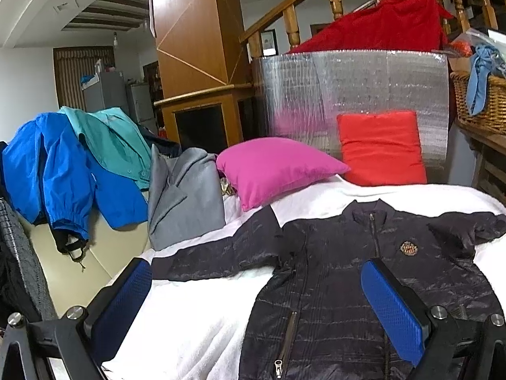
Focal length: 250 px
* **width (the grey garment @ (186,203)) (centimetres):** 25.3
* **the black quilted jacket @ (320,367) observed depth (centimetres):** 28.5
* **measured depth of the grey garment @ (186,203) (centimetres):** 81.6
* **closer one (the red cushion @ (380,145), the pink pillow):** pink pillow
